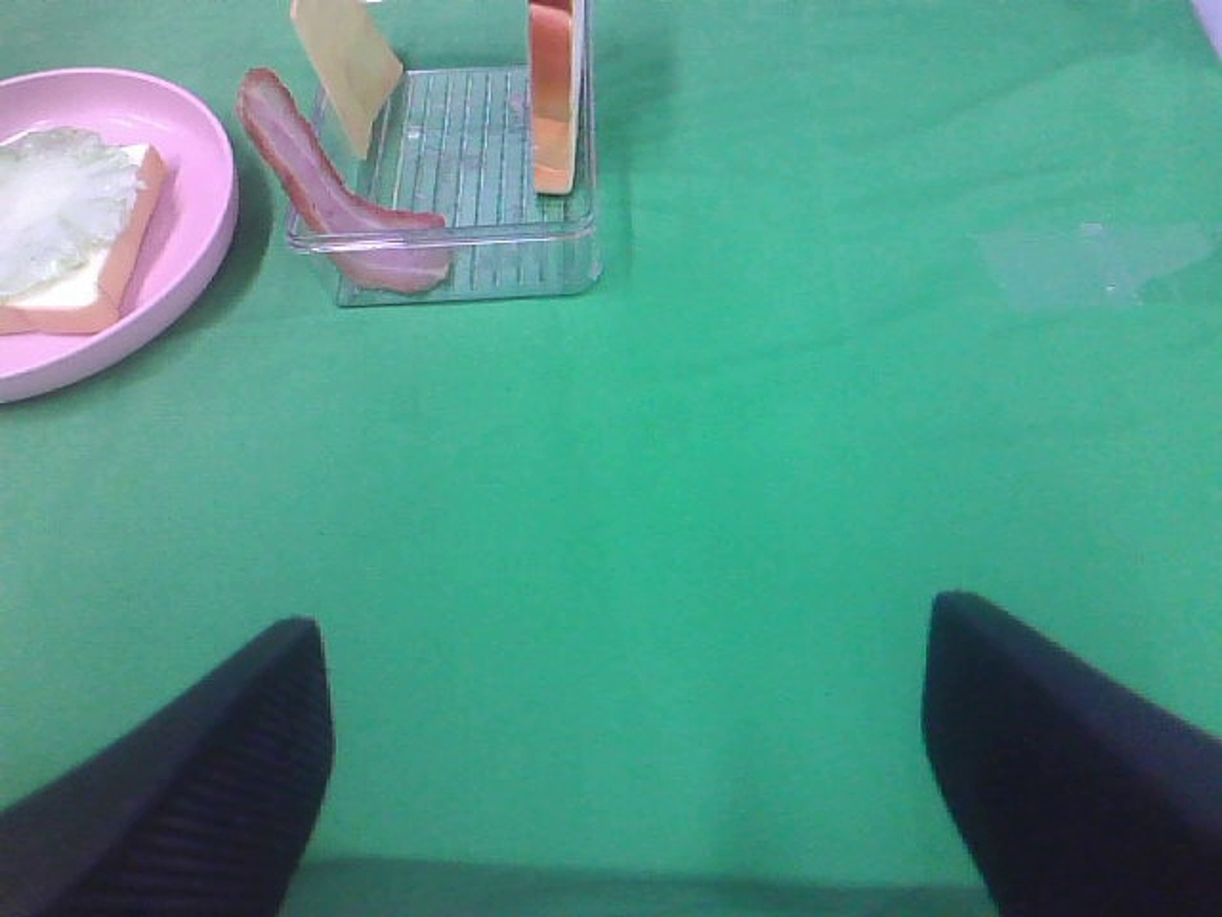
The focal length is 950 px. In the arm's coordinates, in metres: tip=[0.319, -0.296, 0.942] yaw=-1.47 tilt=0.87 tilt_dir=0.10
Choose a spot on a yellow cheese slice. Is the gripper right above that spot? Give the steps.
Yellow cheese slice: at (358, 67)
Spot straight below the gripper: (592, 841)
Offset right in the image ≈ -0.116 m
Offset up in the image ≈ 0.356 m
Image right, in the arm's axes = (cos(yaw), sin(yaw)) = (cos(-1.47), sin(-1.47)) = (0.101, -0.995)
Image up, in the arm's axes = (-sin(yaw), cos(yaw)) = (0.995, 0.101)
Move = offset right × image right + offset up × image up = -0.116 × (0.101, -0.995) + 0.356 × (0.995, 0.101) = (0.343, 0.151) m
New position = tip + move = (0.319, -0.296) + (0.343, 0.151) = (0.662, -0.145) m
Length of the move = √(0.343² + 0.151²) = 0.375 m
Lined up (within 0.02 m)? 0.375 ≥ 0.02, so no
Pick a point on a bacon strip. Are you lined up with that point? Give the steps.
Bacon strip: at (287, 142)
Spot straight below the gripper: (592, 841)
Offset right in the image ≈ -0.124 m
Offset up in the image ≈ 0.261 m
Image right, in the arm's axes = (cos(yaw), sin(yaw)) = (cos(-1.47), sin(-1.47)) = (0.101, -0.995)
Image up, in the arm's axes = (-sin(yaw), cos(yaw)) = (0.995, 0.101)
Move = offset right × image right + offset up × image up = -0.124 × (0.101, -0.995) + 0.261 × (0.995, 0.101) = (0.247, 0.150) m
New position = tip + move = (0.319, -0.296) + (0.247, 0.150) = (0.566, -0.146) m
Length of the move = √(0.247² + 0.150²) = 0.289 m
Lined up (within 0.02 m)? 0.289 ≥ 0.02, so no
